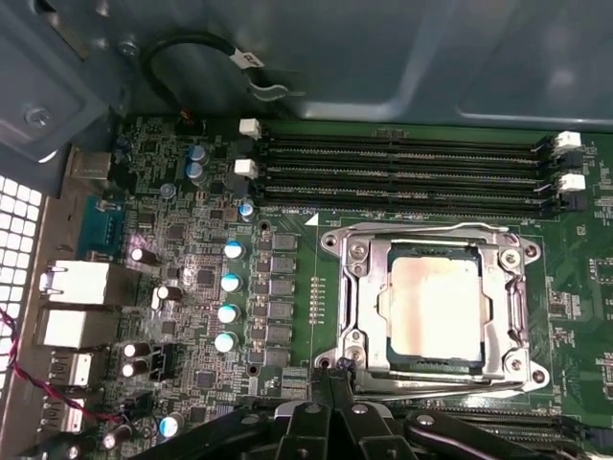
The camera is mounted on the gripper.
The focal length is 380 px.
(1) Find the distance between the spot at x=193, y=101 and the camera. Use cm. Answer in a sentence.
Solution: Seen from the camera, the spot at x=193, y=101 lies at a depth of 18.5 centimeters.
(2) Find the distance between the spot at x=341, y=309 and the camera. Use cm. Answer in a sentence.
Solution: Seen from the camera, the spot at x=341, y=309 lies at a depth of 17.2 centimeters.
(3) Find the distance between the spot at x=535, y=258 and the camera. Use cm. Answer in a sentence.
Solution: Seen from the camera, the spot at x=535, y=258 lies at a depth of 17.8 centimeters.
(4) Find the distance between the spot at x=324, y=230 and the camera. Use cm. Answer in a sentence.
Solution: Seen from the camera, the spot at x=324, y=230 lies at a depth of 18.4 centimeters.
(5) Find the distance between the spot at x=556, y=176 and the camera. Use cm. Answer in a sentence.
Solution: Seen from the camera, the spot at x=556, y=176 lies at a depth of 17.4 centimeters.
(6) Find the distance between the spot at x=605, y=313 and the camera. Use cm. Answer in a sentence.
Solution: Seen from the camera, the spot at x=605, y=313 lies at a depth of 17.3 centimeters.
